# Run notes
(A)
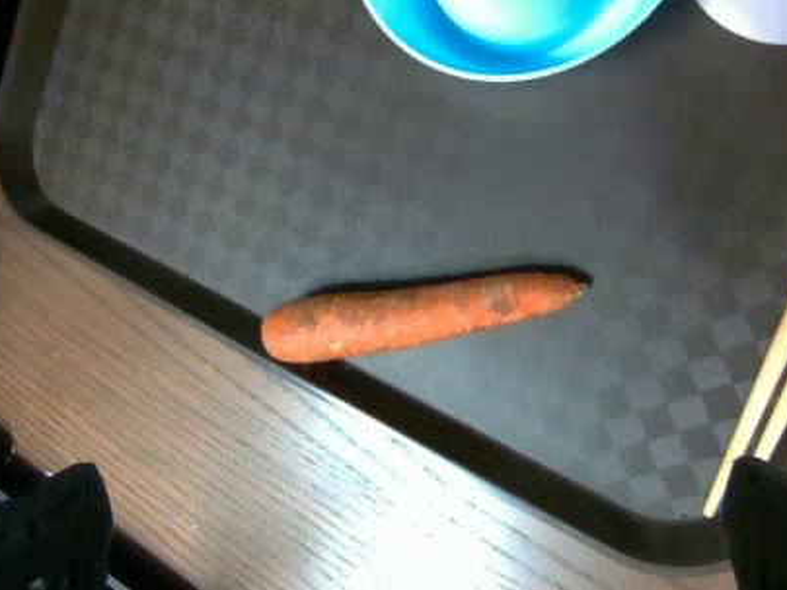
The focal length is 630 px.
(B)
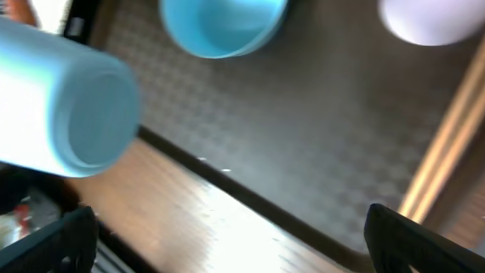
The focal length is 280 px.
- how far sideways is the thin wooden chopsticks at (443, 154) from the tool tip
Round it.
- Right: 0.17 m.
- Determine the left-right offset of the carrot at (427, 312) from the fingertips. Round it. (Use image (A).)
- Right: 0.01 m.
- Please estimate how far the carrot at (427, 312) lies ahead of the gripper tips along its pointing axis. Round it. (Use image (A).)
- Approx. 0.15 m.
